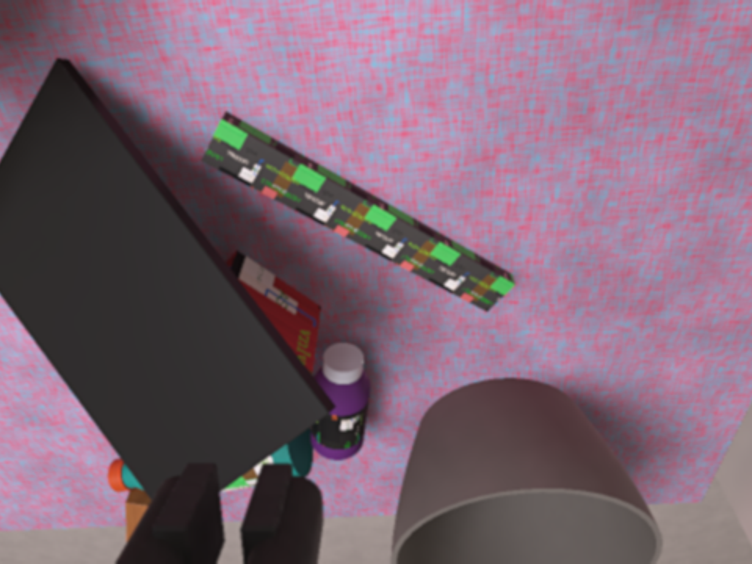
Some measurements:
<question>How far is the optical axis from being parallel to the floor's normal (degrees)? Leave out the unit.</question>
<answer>39</answer>
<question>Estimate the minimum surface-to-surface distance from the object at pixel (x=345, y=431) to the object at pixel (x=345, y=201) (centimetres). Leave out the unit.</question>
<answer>8.1</answer>
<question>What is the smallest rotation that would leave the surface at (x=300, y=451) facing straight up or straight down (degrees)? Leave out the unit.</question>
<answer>90</answer>
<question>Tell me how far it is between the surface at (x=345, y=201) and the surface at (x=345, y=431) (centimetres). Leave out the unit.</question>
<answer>19.1</answer>
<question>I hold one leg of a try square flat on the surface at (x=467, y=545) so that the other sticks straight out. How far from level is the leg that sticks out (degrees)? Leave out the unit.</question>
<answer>13</answer>
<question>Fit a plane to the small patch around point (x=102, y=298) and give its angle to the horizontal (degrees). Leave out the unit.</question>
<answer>32</answer>
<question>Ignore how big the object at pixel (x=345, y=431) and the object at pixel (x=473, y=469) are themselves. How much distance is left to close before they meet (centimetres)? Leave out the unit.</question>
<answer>4.1</answer>
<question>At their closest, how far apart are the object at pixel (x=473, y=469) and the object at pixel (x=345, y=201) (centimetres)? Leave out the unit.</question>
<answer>7.9</answer>
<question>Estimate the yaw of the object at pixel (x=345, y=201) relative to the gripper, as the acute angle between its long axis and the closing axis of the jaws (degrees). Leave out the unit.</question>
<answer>33</answer>
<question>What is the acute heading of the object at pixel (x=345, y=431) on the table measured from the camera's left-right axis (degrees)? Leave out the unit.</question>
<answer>85</answer>
